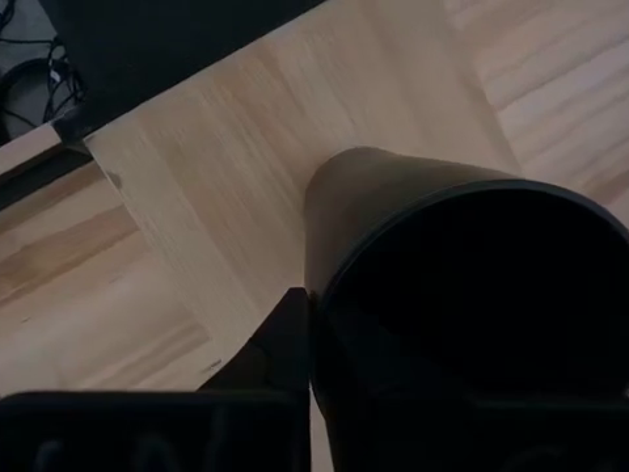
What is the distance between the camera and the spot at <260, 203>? ~8.7 in.
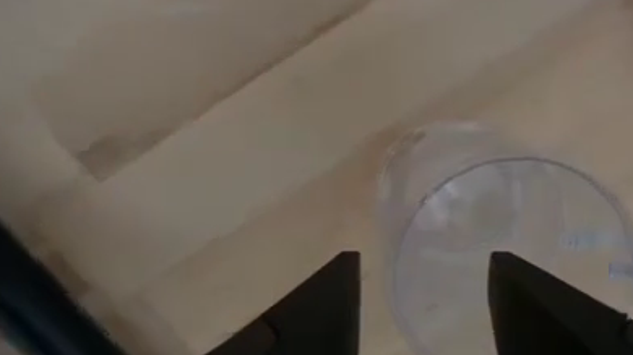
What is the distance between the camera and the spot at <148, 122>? ~8.6 in.
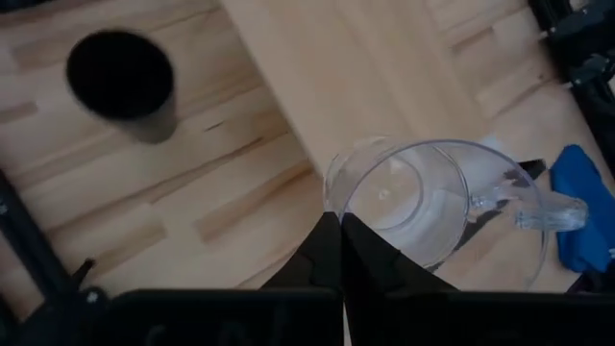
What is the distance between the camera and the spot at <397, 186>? ~6.6 in.
